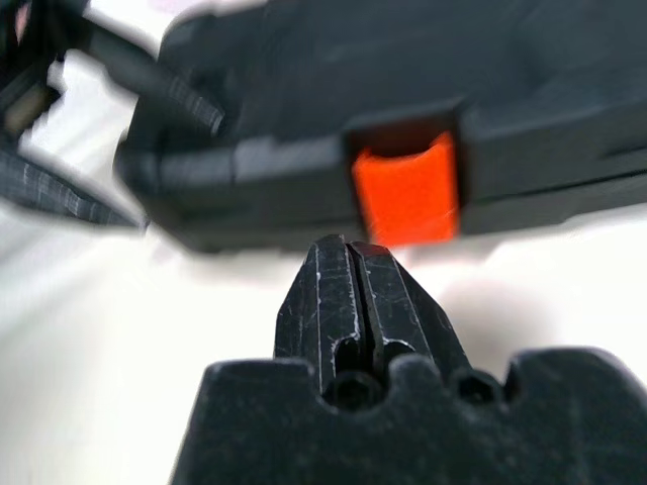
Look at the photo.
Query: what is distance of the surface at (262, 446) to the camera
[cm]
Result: about 5.0cm
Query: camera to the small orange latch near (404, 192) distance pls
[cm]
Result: about 13.6cm
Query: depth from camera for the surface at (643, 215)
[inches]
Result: about 6.0in
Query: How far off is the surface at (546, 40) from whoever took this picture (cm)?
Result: about 13.2cm
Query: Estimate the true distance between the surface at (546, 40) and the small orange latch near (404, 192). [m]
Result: about 0.069m
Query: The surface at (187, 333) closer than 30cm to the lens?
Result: yes
